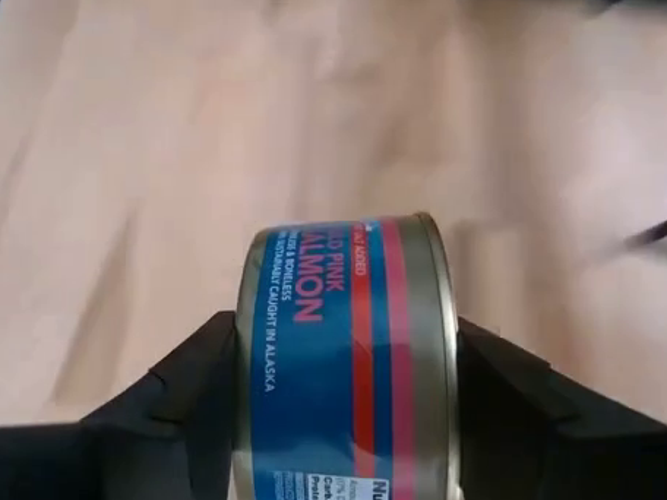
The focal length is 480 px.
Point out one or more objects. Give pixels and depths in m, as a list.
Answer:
- blue-and-red salmon tin (343,353): 0.089 m

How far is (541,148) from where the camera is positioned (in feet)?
1.137

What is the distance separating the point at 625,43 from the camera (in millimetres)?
401

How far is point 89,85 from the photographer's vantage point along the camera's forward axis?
0.988 ft

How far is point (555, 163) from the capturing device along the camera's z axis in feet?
1.128

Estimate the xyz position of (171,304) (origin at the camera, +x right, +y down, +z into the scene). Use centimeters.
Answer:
(-9.1, 3.1, 26.0)

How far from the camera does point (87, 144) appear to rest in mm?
286

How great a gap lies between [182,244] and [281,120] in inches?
4.29

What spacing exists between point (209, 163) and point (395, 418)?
0.244 m

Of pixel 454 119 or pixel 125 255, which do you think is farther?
pixel 454 119

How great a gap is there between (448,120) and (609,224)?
5.07 inches

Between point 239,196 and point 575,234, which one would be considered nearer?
point 239,196

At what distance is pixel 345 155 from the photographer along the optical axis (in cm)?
31.6

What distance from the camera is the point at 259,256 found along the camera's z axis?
105 mm

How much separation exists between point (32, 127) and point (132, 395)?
0.942ft

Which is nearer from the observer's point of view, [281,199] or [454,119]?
[281,199]

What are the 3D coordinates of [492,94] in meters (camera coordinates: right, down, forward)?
(0.116, -0.115, 0.357)

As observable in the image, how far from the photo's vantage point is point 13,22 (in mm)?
309
